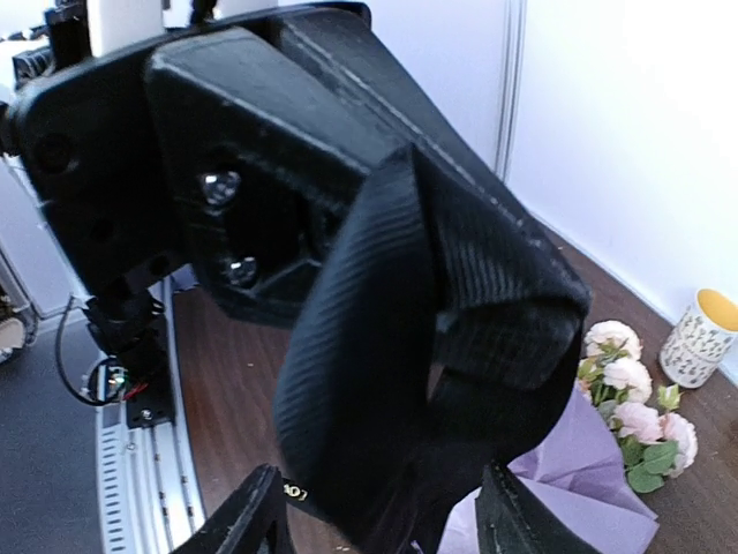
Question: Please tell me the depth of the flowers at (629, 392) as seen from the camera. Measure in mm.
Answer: The flowers at (629, 392) sits about 373 mm away.

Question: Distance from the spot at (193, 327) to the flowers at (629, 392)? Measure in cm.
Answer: It's about 59.5 cm.

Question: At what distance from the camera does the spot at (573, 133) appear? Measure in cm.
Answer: Around 63.8 cm.

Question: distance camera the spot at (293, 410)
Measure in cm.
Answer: Roughly 4.6 cm from the viewpoint.

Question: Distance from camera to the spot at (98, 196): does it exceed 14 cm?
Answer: no

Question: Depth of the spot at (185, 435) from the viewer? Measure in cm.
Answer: Maybe 40.0 cm.

